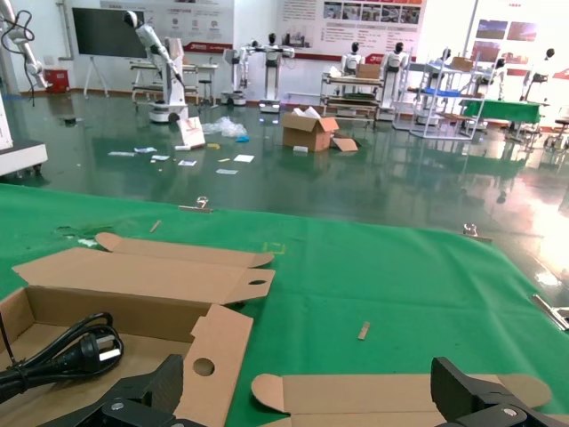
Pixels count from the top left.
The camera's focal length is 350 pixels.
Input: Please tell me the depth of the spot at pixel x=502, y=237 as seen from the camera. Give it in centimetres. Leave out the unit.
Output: 236.9
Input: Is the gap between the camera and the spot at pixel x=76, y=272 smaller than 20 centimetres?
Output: no
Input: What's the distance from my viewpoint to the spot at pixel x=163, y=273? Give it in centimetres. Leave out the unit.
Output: 49.1
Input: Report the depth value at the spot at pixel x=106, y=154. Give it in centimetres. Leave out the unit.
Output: 349.4
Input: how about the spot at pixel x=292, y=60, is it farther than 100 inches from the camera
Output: yes
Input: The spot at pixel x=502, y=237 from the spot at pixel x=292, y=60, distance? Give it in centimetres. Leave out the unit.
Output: 431.6
